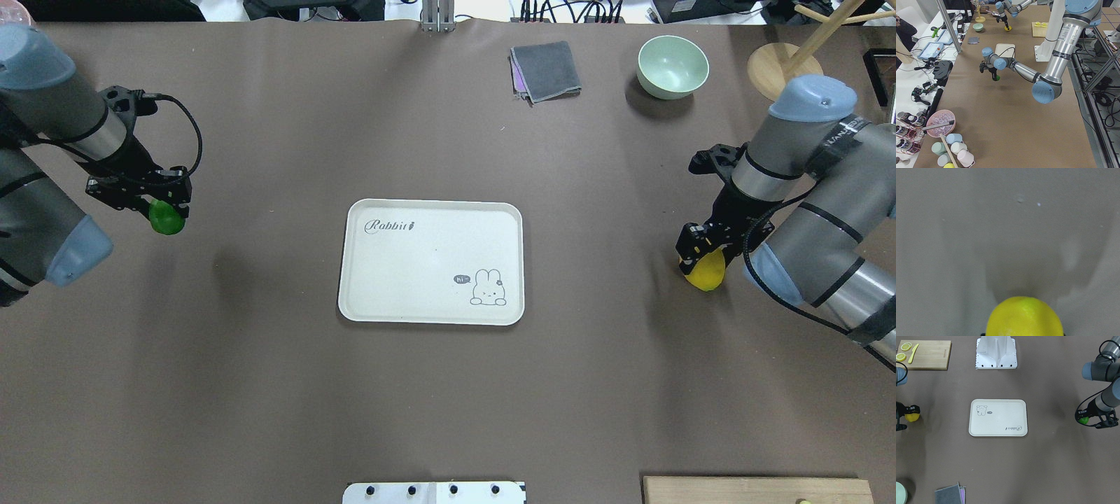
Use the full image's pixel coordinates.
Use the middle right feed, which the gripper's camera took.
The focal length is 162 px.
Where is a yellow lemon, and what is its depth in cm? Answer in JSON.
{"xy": [1025, 317], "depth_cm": 12.5}
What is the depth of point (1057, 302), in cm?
16.6
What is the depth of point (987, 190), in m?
0.14
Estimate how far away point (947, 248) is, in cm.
16.1
